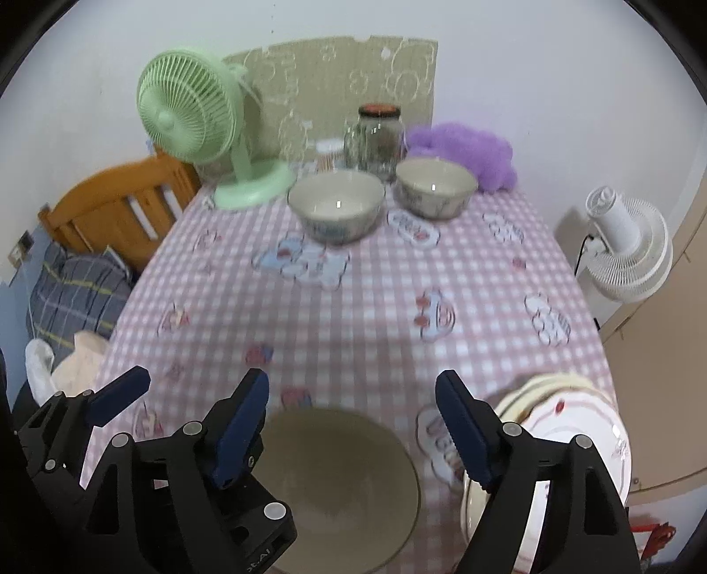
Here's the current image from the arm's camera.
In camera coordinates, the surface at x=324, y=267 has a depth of 34 cm.
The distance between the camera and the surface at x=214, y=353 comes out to 28 cm.
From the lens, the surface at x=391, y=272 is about 33 cm away.
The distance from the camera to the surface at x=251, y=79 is 34 cm.
